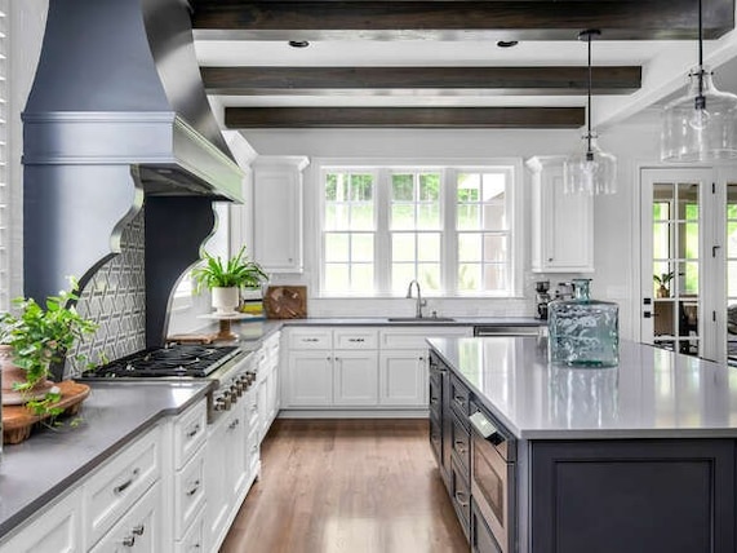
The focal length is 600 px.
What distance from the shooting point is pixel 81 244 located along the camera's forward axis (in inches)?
83.4

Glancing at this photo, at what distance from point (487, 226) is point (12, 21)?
15.5ft

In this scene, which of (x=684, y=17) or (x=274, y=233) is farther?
(x=274, y=233)

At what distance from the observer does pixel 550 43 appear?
4117 mm

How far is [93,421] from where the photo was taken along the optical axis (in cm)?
174

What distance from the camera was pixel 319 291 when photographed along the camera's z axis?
5.99m

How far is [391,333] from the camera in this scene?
5335 mm

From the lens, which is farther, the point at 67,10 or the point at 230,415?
the point at 230,415

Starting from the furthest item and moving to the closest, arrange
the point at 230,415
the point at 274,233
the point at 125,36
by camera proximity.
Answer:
the point at 274,233 > the point at 230,415 > the point at 125,36

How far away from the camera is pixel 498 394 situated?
2.20 meters

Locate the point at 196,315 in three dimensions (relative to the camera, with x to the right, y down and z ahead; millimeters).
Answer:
(-1287, 295, 4493)

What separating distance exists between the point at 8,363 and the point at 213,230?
169cm

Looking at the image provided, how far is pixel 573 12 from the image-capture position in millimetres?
3328

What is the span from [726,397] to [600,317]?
2.20ft

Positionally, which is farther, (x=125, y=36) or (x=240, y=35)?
(x=240, y=35)

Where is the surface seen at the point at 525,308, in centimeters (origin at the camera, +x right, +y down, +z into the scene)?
(156, 31, 596)

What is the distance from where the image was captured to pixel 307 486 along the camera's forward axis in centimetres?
370

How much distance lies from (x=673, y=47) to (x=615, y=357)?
2.50 meters

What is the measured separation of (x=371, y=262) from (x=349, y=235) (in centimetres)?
35

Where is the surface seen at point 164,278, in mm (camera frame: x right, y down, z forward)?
(-1112, 10, 3266)

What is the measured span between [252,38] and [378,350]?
2875mm

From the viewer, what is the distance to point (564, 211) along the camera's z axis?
18.5ft

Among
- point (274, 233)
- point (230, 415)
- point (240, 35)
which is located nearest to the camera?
point (230, 415)
